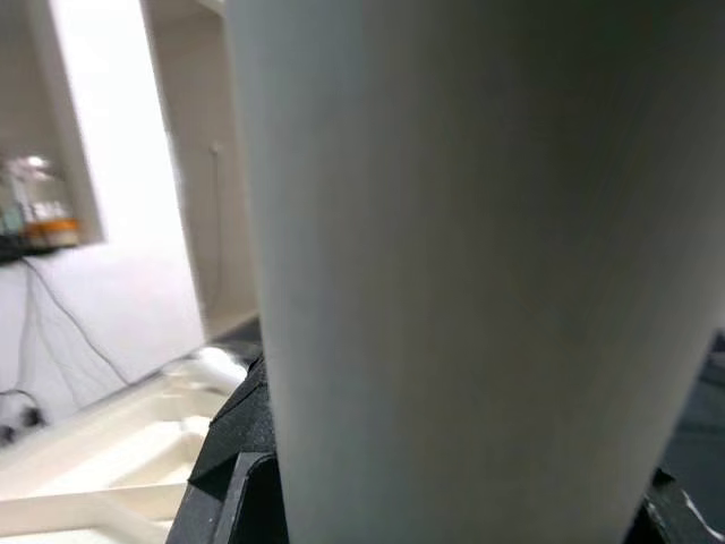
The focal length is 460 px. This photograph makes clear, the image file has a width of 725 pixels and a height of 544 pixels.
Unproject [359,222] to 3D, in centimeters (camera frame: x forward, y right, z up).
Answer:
(4.4, 0.0, 0.4)

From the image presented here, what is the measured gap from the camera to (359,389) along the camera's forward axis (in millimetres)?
51

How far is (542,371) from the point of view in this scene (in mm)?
45

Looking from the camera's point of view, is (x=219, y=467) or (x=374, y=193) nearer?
(x=374, y=193)

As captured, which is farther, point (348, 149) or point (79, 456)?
point (79, 456)

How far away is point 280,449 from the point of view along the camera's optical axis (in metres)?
0.062

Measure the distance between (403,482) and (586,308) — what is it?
0.029 metres

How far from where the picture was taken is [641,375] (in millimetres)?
48

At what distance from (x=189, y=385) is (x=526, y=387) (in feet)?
1.765

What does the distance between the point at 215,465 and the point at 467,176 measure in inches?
2.10

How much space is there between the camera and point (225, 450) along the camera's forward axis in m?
0.067

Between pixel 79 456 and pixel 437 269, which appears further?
pixel 79 456

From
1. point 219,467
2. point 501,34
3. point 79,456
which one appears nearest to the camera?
point 501,34

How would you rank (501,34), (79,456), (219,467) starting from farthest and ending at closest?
1. (79,456)
2. (219,467)
3. (501,34)

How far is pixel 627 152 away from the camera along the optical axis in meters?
0.038

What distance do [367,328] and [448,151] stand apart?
2.0 cm

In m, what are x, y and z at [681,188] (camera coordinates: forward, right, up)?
(0.040, 0.028, 0.007)

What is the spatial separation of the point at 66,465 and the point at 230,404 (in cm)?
45.9

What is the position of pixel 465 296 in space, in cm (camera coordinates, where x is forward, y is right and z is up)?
(4.4, 1.0, -0.3)

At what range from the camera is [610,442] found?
2.00 inches

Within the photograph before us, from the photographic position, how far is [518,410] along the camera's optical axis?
47 mm

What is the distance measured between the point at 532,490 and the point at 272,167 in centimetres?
4.6

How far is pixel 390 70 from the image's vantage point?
3.9cm
